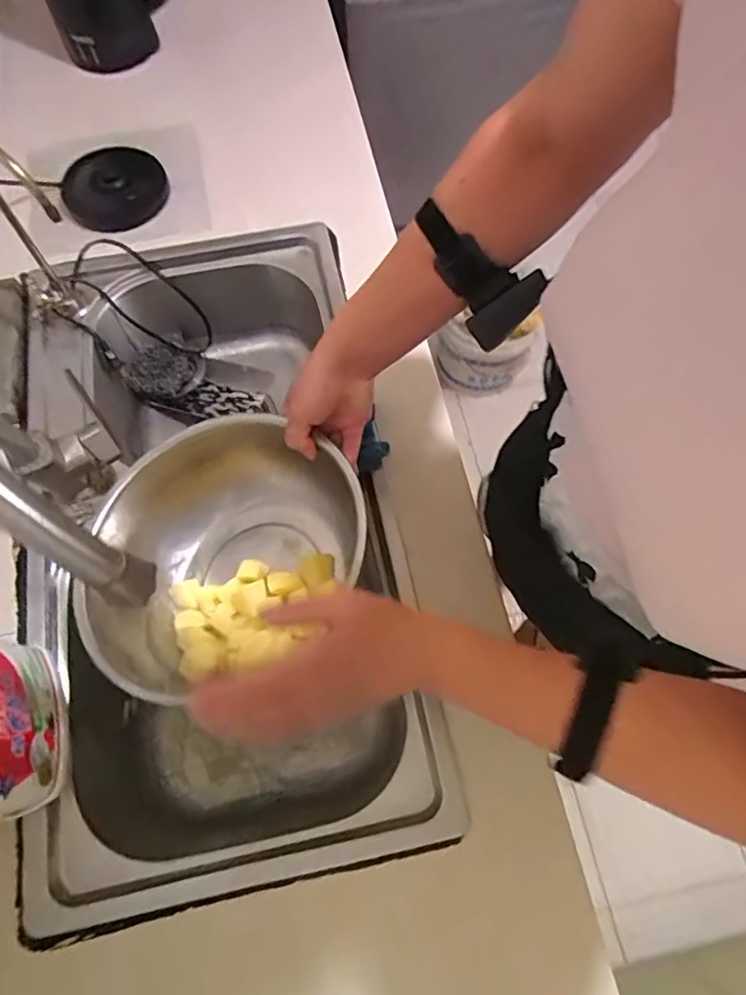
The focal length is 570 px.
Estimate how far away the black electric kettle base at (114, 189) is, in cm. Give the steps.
Edges: (59, 188), (170, 188)
True size ≈ 14.9 cm
Size in the image = 170 - 59 = 111 px
Depth = focal length * true size / size in the image = 570 * 14.9 / 111 = 76.5 cm
